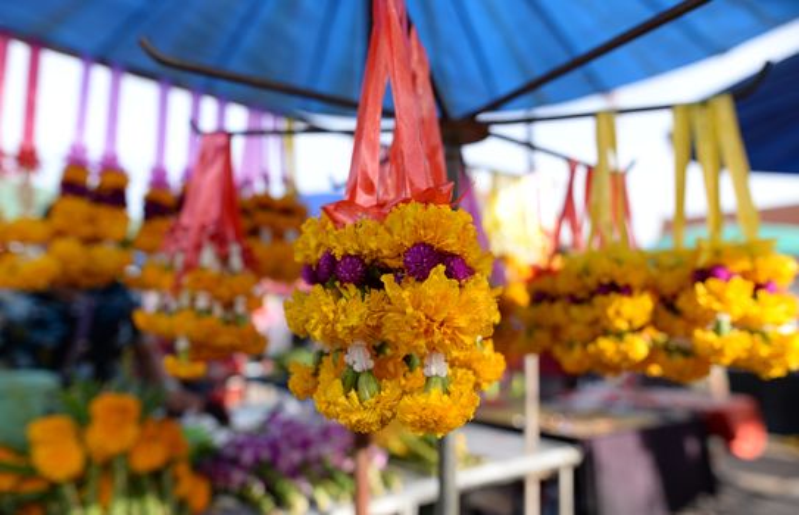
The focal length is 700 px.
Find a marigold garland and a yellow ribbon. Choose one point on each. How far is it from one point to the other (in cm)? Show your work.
Marigold garland: pixel (395, 320), depth: about 41.4 cm
Yellow ribbon: pixel (734, 162), depth: about 65.3 cm
Difference across the image: about 34.1 cm
Depth difference = 65.3 - 41.4 = 23.9 cm
Distance = sqrt(difference across the image^2 + depth difference^2) = sqrt(34.1^2 + 23.9^2) = 41.6 cm
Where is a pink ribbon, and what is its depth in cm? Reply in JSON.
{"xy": [30, 115], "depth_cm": 90.0}
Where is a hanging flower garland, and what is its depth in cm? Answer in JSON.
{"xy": [202, 274], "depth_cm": 68.3}
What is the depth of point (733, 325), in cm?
61.8
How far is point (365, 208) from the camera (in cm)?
45.2
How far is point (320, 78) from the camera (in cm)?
93.6
